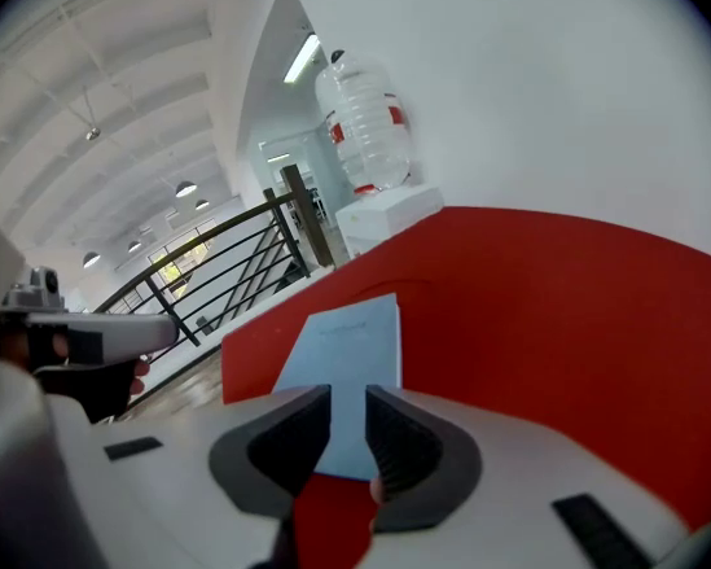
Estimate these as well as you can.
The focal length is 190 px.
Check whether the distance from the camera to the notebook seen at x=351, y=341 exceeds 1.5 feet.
no
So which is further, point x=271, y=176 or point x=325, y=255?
point x=271, y=176
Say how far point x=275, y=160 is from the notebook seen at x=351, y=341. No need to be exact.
17 feet
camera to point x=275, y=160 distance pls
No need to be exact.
13 feet
